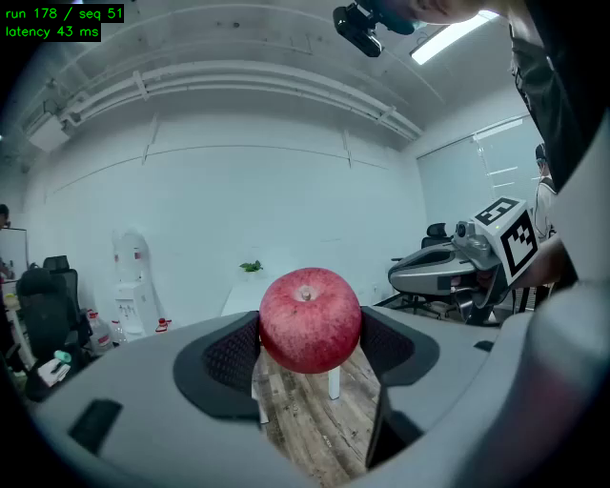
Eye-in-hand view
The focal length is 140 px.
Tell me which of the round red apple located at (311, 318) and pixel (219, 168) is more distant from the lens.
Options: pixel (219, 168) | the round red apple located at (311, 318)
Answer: pixel (219, 168)
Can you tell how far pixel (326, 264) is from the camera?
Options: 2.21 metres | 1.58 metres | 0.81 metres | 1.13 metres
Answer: 1.58 metres
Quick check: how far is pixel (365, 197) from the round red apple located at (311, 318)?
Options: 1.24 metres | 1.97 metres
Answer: 1.97 metres
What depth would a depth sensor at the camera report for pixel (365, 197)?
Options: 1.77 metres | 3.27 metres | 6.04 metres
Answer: 1.77 metres
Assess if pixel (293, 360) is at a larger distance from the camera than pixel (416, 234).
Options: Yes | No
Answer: No
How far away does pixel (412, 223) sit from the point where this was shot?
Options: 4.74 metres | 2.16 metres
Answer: 2.16 metres
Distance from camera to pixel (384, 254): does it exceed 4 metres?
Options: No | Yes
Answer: No
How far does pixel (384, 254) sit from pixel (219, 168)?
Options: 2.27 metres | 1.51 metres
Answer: 2.27 metres
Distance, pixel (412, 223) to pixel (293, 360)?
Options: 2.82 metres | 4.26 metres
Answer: 2.82 metres
